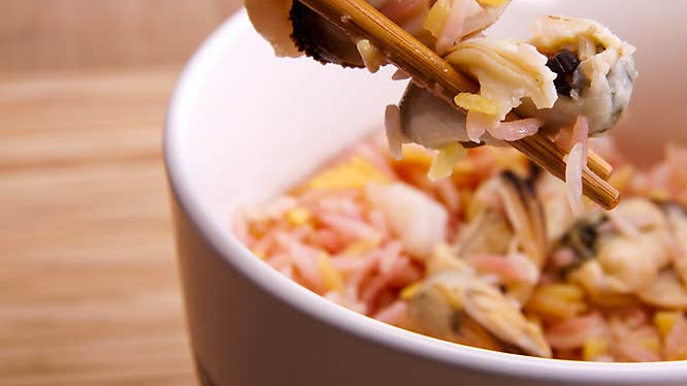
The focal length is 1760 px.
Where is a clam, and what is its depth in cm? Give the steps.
Pixel: (533, 83)
Opposite edges: (401, 114), (632, 58)
Span in pixels = sqrt((632 - 401)**2 + (114 - 58)**2) = 238 px
Physical span ~ 3.5 cm
Distance from the camera = focal length * physical span / span in pixels = 1760 * 3.5 / 238 = 25.9 cm
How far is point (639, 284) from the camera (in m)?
0.342
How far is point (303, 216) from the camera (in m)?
0.357
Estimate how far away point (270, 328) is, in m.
0.282
